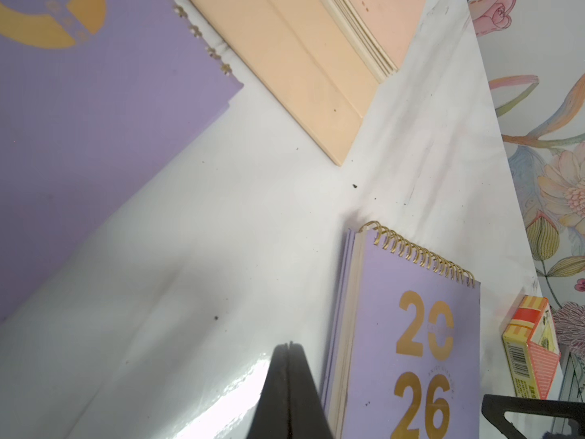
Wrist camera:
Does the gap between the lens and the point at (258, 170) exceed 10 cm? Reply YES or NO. YES
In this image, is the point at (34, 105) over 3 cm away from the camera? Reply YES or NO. YES
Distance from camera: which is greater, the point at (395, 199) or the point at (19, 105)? point at (395, 199)
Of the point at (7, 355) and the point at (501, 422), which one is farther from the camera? point at (501, 422)
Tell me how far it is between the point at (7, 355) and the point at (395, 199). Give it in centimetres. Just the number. 20.6
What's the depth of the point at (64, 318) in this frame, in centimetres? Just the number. 8.7
